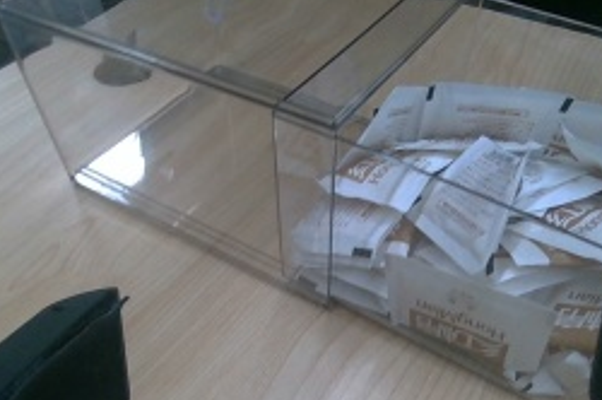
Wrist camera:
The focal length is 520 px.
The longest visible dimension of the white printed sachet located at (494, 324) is 6.7 centimetres.
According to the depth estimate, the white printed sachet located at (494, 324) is 20.9 centimetres from the camera.
